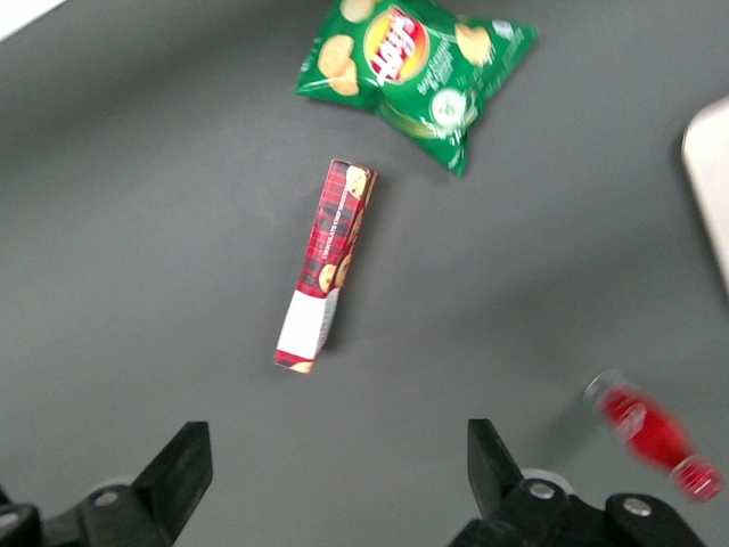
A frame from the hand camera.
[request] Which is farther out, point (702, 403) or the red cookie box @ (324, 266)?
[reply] Point (702, 403)
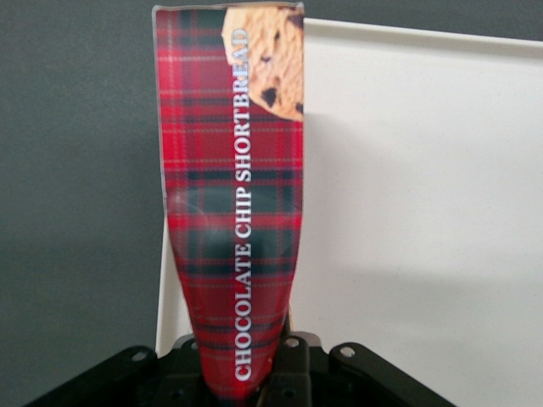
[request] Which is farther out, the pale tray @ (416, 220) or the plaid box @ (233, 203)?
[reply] The pale tray
